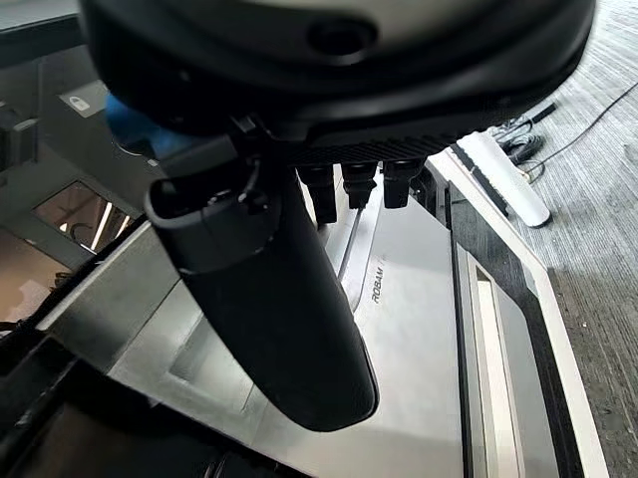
[INFO] closer: pixel (147, 233) or pixel (389, 304): Pixel (147, 233).
[INFO] closer: pixel (100, 424) or pixel (270, 312): Pixel (270, 312).
[INFO] closer: pixel (111, 303) or pixel (576, 171): Pixel (111, 303).
[INFO] pixel (103, 433) range from camera: 12.9 cm.
